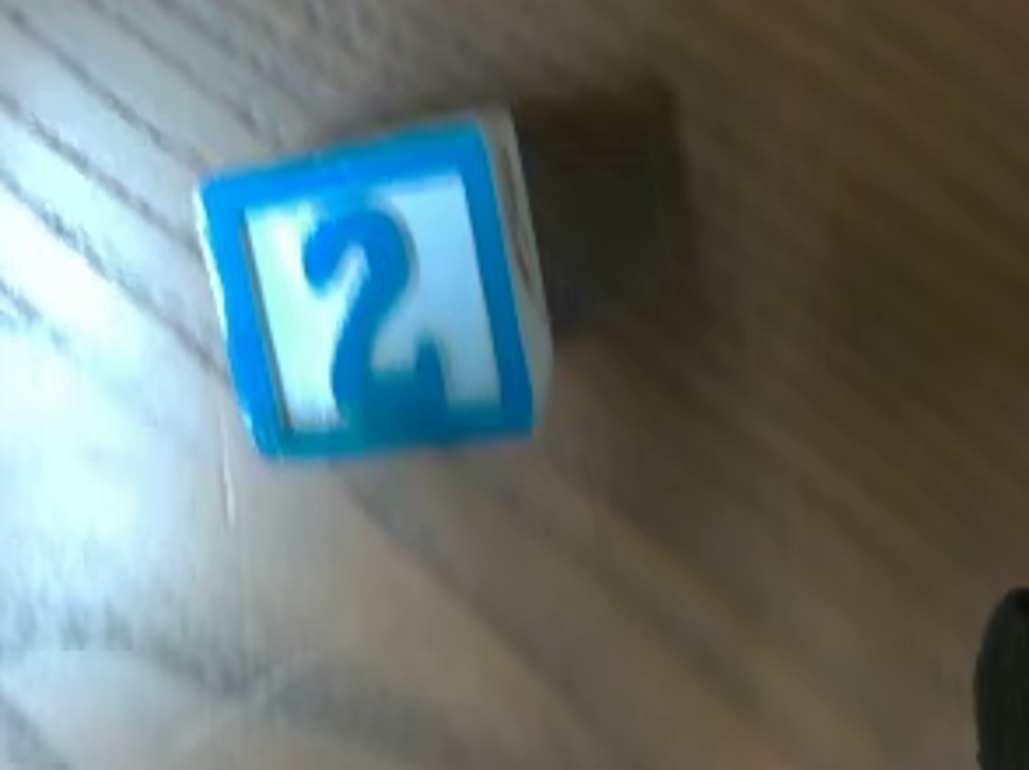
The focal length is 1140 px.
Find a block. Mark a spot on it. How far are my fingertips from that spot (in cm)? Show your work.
Where the fingertips would meet: at (407, 685), depth ≈ 9.5 cm
Block: at (369, 243), depth ≈ 10.8 cm
Forward = object depth − fingertip depth = 10.8 − 9.5 = 1.3 cm
Right of the fingertips ≈ -0.4 cm
Down from the fingertips ≈ -3.7 cm
Total distance = √(forward² + right² + down²) = √(1.3² + (-0.4)² + (-3.7)²) = 3.9 cm
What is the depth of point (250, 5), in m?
0.136
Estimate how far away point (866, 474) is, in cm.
13.3
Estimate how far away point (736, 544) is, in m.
0.137
